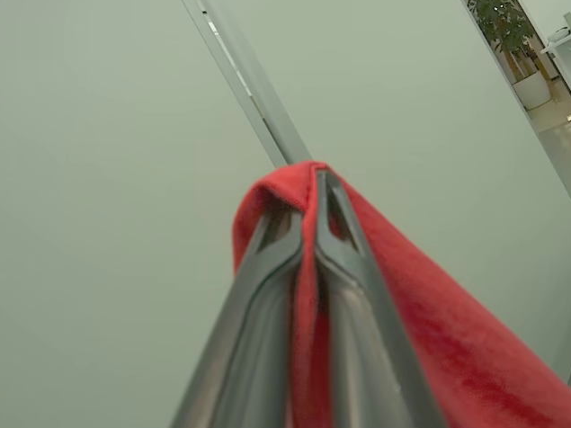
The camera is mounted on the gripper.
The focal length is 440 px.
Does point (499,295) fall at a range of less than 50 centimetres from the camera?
no
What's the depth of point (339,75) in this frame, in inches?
34.4 inches
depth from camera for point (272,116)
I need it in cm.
74.6 centimetres
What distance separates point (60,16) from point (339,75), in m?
0.518 metres
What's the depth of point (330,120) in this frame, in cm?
82.8 centimetres
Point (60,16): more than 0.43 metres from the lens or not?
yes
